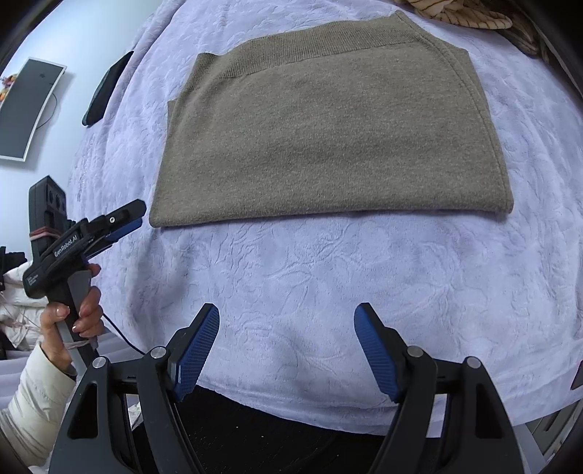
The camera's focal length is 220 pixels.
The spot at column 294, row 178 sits 0.19 meters from the camera.
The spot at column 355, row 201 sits 0.17 meters from the camera.
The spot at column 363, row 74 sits 0.17 meters from the camera.
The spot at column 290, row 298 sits 0.19 meters from the camera.
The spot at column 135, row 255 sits 0.30 meters from the camera.
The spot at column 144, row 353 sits 0.29 meters from the camera.
